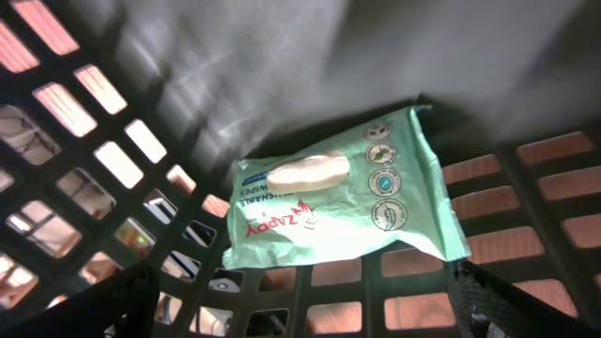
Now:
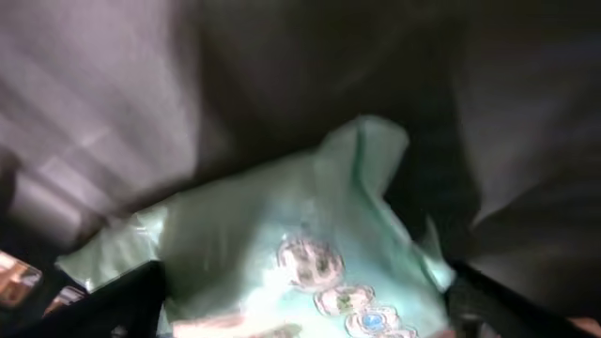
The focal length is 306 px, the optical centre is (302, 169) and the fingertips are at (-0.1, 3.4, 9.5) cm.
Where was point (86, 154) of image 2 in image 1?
[214, 67]
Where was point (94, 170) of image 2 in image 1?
[214, 80]
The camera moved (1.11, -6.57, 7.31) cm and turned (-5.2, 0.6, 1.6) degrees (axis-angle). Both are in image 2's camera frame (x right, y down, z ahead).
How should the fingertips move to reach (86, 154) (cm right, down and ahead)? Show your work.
Match in image 1: (214, 67)
Lens distortion: small
Without the rotation = (214, 67) rotated by (5.2, -0.6, -1.6) degrees = (204, 37)
Parallax in x = 204 - 86 = 118 px
Pixels from centre = 204 - 302 = -98 px
Depth = (focal length * move right - pixels from centre * move ahead) / parallax = (306 * 1.11 - (-98) * 7.31) / 118 = (339.66 - (-716.38)) / 118 = 1056.04 / 118 = 8.9 cm
Right of the camera = (x - centre x) * depth / focal length = (86 - 302) * 8.9 / 306 = -6.3 cm
Down from the camera = (y - centre y) * depth / focal length = (154 - 169) * 8.9 / 306 = -0.4 cm
Offset = (right, down, depth) - fingertips = (-6.3, -0.4, 8.9) - (-0.1, 3.4, 9.5) = (-6.2, -3.8, -0.6) cm
Between the fingers? no
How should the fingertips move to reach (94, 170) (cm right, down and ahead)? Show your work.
Match in image 1: (214, 80)
Lens distortion: small
Without the rotation = (214, 80) rotated by (5.2, -0.6, -1.6) degrees = (205, 51)
Parallax in y = 51 - 170 = -119 px
Pixels from centre = 51 - 169 = -118 px
Depth = (focal length * move down - pixels from centre * move ahead) / parallax = (306 * (-6.57) - (-118) * 7.31) / (-119) = (-2010.42 - (-862.58)) / (-119) = -1147.84 / (-119) = 9.6 cm
Right of the camera = (x - centre x) * depth / focal length = (94 - 302) * 9.6 / 306 = -6.5 cm
Down from the camera = (y - centre y) * depth / focal length = (170 - 169) * 9.6 / 306 = 0.0 cm
Offset = (right, down, depth) - fingertips = (-6.5, 0.0, 9.6) - (-0.1, 3.4, 9.5) = (-6.4, -3.4, 0.1) cm
Between the fingers? no
